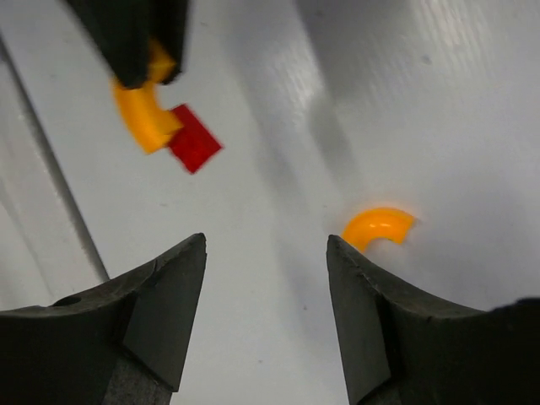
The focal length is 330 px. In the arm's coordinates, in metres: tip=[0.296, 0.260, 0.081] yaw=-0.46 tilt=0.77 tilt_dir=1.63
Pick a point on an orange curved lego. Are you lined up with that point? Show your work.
Orange curved lego: at (391, 224)
Where the gripper would land, going straight down: (316, 207)
Gap right in the image ≈ 0.046 m
Gap up in the image ≈ -0.004 m
Image right, in the arm's axes = (cos(yaw), sin(yaw)) = (cos(-0.46), sin(-0.46)) = (0.896, -0.444)
Image up, in the arm's axes = (-sin(yaw), cos(yaw)) = (0.444, 0.896)
Move = gap right * image right + gap up * image up = 0.046 * (0.896, -0.444) + (-0.004) * (0.444, 0.896) = (0.039, -0.024) m
Target = tip + move = (0.296, 0.260) + (0.039, -0.024) = (0.335, 0.236) m
Length of the move = sqrt(0.039^2 + (-0.024)^2) = 0.046 m
Lined up (within 0.02 m)? 0.046 >= 0.02, so no
